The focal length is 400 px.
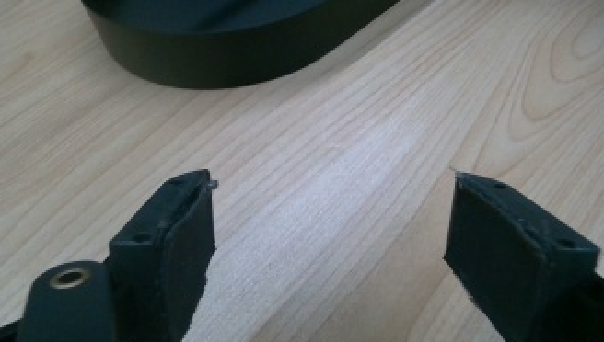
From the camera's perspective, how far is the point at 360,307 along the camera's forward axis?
0.420 ft

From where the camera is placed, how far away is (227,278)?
136mm

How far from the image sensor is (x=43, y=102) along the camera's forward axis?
0.19m

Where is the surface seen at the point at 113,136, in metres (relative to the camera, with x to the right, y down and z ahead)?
(-0.084, -0.015, 0.176)

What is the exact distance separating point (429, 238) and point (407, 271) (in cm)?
1.5

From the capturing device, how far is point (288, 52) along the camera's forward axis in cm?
18.6

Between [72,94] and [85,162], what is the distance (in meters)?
0.05

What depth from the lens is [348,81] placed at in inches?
7.46

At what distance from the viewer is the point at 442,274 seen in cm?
13.3

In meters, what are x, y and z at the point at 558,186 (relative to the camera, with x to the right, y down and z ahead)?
(0.096, 0.006, 0.151)

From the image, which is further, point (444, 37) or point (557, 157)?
point (444, 37)

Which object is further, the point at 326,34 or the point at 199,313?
the point at 326,34

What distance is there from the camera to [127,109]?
186mm

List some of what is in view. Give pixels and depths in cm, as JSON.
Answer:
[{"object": "tray", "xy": [216, 46], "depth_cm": 17.4}]

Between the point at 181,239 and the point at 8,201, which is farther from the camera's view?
the point at 8,201

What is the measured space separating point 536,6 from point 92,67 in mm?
237

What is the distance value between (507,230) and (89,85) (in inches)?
7.76

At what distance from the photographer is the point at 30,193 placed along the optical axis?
0.16 m
